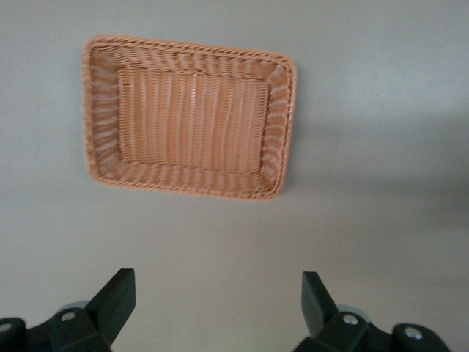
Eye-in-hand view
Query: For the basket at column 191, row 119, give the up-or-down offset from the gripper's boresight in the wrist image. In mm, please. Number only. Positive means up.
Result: 141
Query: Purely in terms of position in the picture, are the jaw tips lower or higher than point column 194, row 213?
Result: lower
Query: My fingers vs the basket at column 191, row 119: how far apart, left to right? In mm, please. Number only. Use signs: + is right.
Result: -74
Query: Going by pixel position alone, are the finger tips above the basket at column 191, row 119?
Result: no
